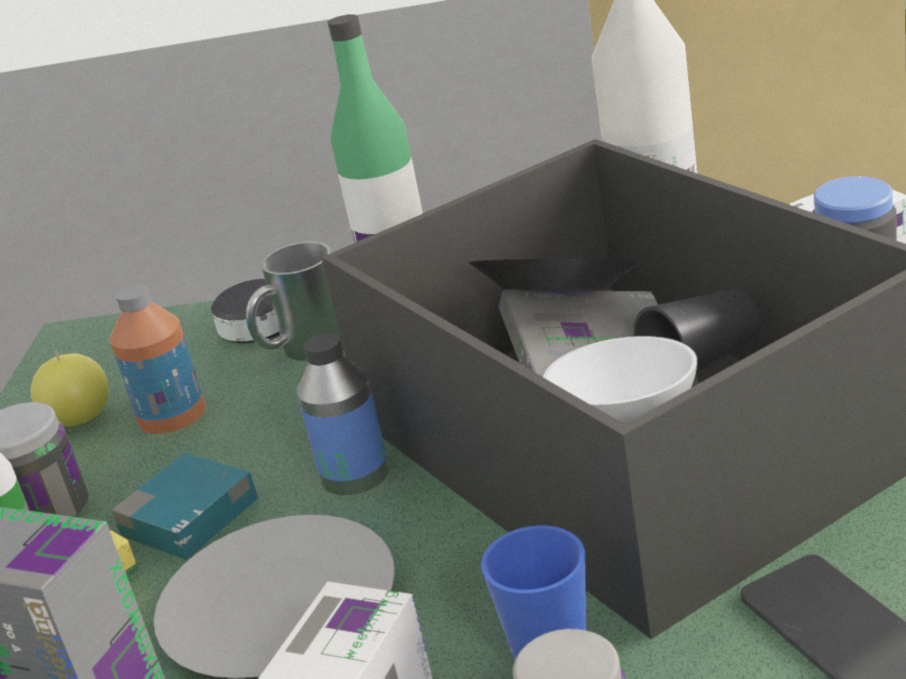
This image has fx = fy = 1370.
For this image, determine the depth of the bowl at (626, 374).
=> roughly 110.1 centimetres
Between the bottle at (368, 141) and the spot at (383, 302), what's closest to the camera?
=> the spot at (383, 302)
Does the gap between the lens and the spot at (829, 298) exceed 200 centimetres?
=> no
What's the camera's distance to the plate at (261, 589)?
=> roughly 105.1 centimetres
